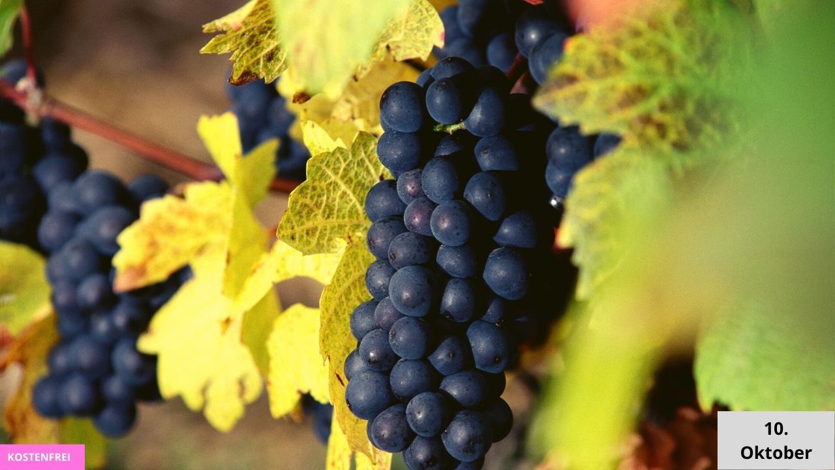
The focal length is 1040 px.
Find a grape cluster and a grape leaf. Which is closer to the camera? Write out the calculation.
Grape cluster: pixel (447, 264), depth ≈ 30.4 cm
Grape leaf: pixel (344, 339), depth ≈ 33.5 cm
Depths: 30.4 < 33.5
Closer to the camera: grape cluster
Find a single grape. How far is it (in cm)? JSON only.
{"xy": [489, 346], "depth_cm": 30.2}
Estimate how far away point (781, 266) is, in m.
0.28
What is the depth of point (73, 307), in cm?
48.0
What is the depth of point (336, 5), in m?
0.28
